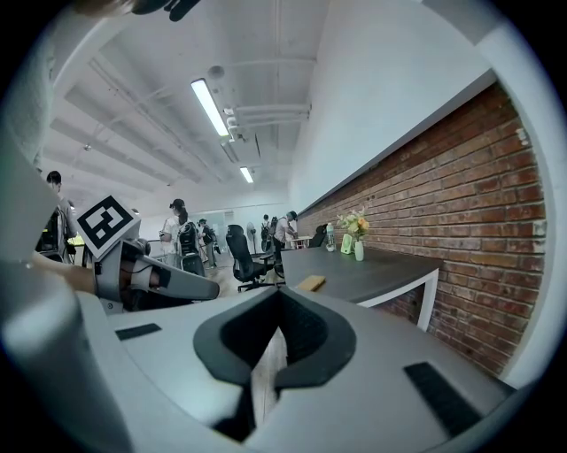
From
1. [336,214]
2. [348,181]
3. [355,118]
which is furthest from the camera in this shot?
[336,214]

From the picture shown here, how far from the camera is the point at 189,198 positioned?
5070mm

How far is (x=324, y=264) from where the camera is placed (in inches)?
33.94

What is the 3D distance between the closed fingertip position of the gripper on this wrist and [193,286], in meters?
0.103

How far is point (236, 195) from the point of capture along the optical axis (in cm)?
534.1

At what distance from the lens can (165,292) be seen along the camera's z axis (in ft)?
0.357

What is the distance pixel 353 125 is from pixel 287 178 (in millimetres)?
4782

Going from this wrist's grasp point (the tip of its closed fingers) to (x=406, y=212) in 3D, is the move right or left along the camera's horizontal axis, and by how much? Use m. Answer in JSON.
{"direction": "right", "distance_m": 0.820}

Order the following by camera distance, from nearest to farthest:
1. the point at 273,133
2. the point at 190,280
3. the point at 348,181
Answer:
the point at 190,280 → the point at 348,181 → the point at 273,133

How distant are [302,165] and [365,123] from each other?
216.9 centimetres

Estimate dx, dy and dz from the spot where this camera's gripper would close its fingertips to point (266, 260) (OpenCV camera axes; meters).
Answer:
(-0.243, 0.509, 1.884)

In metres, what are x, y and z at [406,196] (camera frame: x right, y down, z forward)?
(0.804, -0.176, 0.677)

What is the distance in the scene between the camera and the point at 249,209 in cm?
534.8

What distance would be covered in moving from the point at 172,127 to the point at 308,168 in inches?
129.39

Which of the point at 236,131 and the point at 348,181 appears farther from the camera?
the point at 236,131

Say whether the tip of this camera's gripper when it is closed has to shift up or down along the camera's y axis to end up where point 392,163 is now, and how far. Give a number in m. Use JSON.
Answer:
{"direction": "up", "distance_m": 0.480}

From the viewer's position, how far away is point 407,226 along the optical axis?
27.23 inches

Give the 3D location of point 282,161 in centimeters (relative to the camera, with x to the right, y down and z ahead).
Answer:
(-1.3, -208.4, 420.8)

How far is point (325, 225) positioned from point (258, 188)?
406.5 cm

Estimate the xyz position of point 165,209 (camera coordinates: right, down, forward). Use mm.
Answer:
(-4840, -605, 4457)

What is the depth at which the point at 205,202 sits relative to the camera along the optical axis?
519.8 centimetres

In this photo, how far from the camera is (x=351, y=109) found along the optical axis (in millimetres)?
853

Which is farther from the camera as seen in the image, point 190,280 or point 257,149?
point 257,149

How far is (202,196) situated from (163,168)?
193.6 cm

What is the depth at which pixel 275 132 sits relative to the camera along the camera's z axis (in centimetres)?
276.9

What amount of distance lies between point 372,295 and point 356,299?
6.9 cm

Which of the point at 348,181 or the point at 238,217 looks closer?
the point at 348,181
